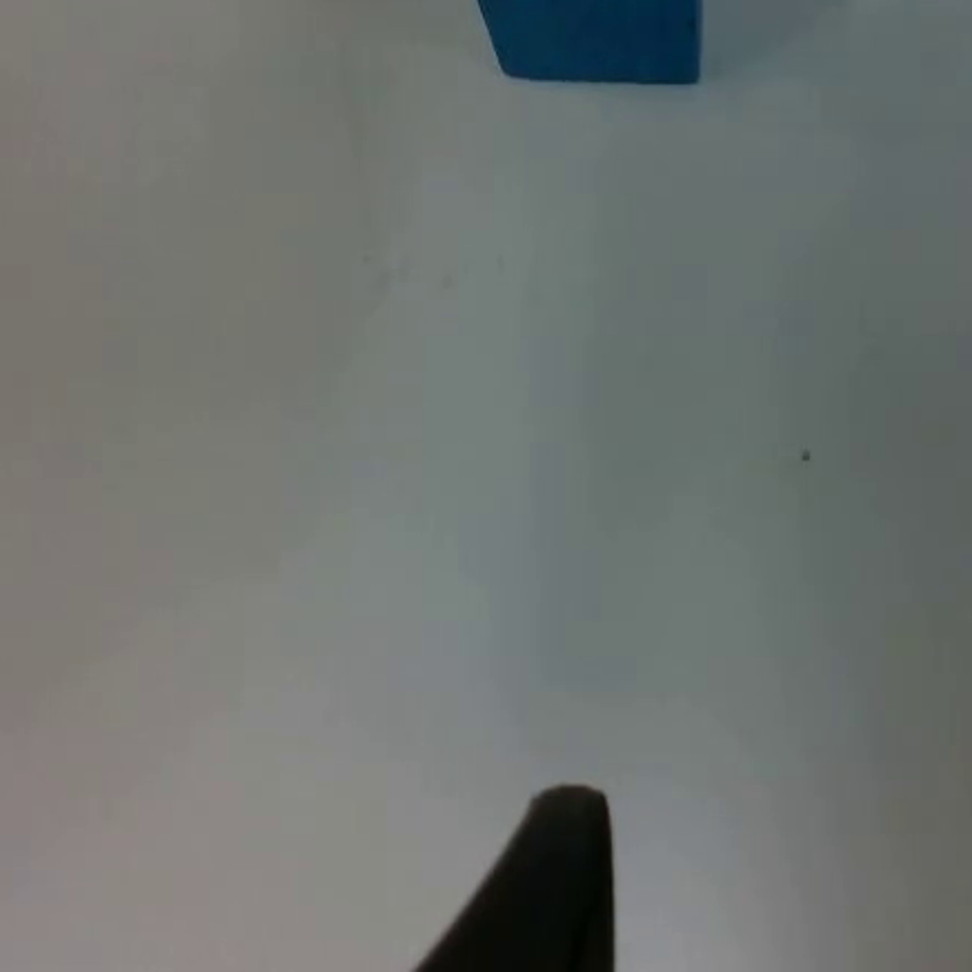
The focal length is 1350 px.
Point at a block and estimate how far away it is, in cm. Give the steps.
Pixel: (588, 7)
Edge pixels: (481, 14), (701, 14)
Span in pixels = 701 - 481 = 220 px
Real span ~ 5.0 cm
Distance from the camera = focal length * real span / span in pixels = 1350 * 5.0 / 220 = 30.7 cm
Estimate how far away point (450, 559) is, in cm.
32.8
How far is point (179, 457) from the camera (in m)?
0.33
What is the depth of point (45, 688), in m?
0.33
